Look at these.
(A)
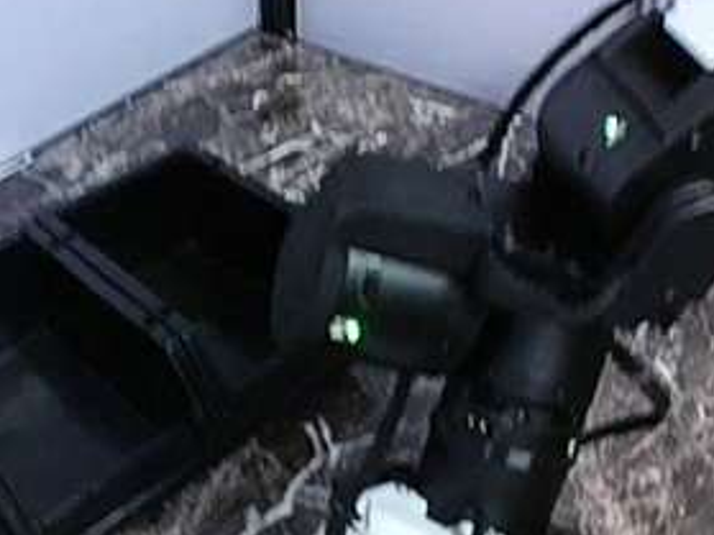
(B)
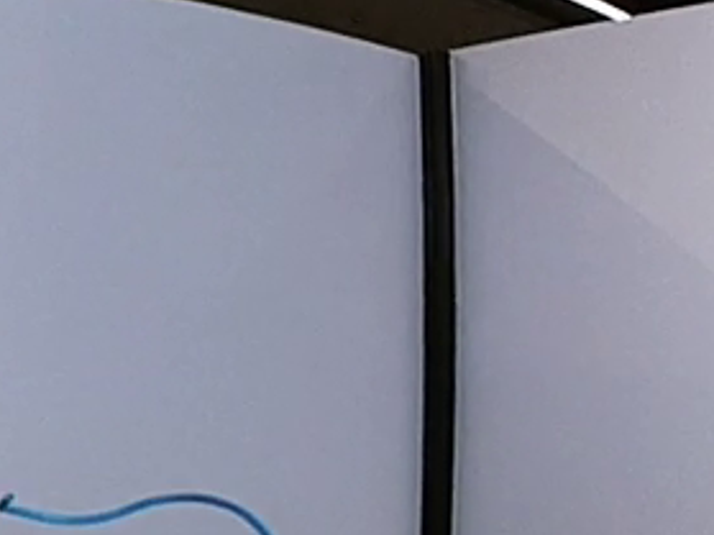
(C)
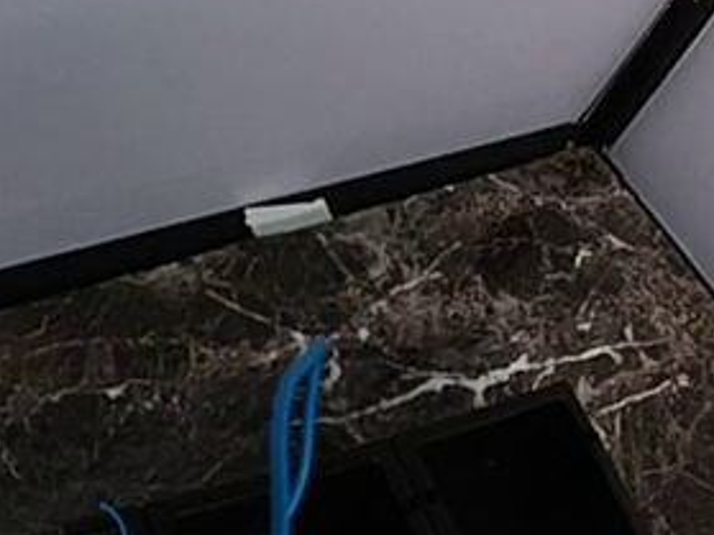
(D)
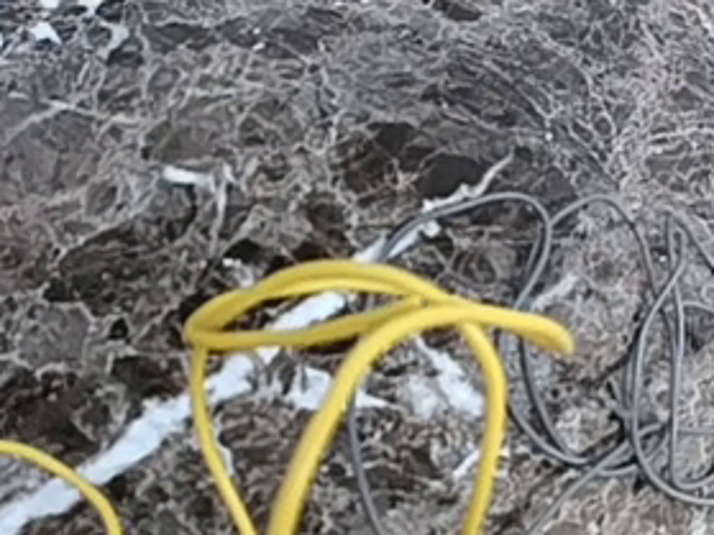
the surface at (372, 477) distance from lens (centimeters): 17
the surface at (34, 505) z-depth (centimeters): 14
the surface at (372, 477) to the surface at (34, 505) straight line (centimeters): 6
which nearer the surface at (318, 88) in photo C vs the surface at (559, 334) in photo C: surface at (318, 88) in photo C
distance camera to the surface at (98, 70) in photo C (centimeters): 40
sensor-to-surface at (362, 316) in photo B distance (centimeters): 101
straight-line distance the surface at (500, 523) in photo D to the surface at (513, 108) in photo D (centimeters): 11
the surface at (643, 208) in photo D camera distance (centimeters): 24
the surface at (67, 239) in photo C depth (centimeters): 50
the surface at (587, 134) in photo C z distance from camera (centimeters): 82
